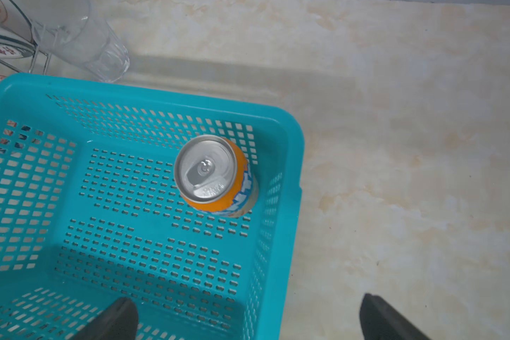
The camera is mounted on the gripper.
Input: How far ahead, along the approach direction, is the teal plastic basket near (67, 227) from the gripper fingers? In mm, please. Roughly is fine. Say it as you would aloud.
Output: one hundred ninety-six millimetres
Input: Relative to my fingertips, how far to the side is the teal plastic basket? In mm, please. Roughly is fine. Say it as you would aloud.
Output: left two hundred fifty-nine millimetres
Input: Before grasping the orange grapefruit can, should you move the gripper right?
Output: no
